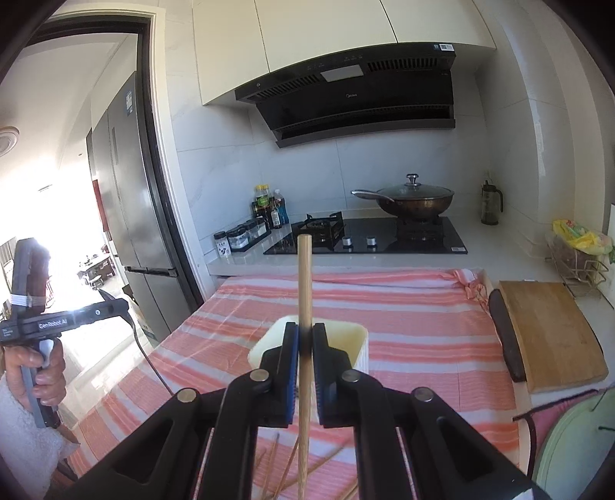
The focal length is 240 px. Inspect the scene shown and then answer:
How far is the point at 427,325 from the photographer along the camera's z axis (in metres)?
0.471

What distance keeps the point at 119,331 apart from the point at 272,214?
10.695 ft

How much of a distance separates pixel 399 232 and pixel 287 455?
0.793 meters

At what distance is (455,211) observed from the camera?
973 millimetres

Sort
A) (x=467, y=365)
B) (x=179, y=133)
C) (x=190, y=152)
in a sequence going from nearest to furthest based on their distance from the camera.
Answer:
(x=467, y=365), (x=179, y=133), (x=190, y=152)

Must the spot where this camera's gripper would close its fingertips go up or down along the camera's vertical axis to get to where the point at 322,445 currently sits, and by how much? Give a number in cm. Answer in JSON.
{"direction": "down", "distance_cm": 23.8}

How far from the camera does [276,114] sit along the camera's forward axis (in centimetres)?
94.9

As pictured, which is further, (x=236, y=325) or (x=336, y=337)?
(x=236, y=325)

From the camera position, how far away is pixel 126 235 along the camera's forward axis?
3.738 feet

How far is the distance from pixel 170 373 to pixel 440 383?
58.4cm

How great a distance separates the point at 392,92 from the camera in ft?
2.381

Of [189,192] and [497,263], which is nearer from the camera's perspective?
[497,263]

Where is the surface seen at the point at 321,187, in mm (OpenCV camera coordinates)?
(94, -423, 1219)

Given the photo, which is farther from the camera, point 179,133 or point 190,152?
point 190,152

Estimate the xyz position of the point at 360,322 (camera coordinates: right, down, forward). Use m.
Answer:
(0.134, 0.134, 0.538)

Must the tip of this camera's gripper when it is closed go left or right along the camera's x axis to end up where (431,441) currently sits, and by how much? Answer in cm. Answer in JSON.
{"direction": "right", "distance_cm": 3.2}

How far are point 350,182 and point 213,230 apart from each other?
71.6 centimetres

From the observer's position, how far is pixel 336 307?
0.615 m

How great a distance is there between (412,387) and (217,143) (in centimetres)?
119.3

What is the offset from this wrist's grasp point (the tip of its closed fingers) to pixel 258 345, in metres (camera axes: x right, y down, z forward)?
(-0.073, 0.090, 0.229)

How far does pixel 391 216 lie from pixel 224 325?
90.3 cm

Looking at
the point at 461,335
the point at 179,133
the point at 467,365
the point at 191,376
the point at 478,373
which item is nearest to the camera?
the point at 478,373

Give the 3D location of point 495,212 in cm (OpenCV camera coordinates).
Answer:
(85.3, -23.6, 77.2)

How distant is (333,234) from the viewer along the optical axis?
3.182 feet

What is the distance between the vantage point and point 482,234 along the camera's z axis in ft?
2.391

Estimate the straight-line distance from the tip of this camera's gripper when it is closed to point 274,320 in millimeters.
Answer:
502

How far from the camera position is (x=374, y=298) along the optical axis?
2.010ft
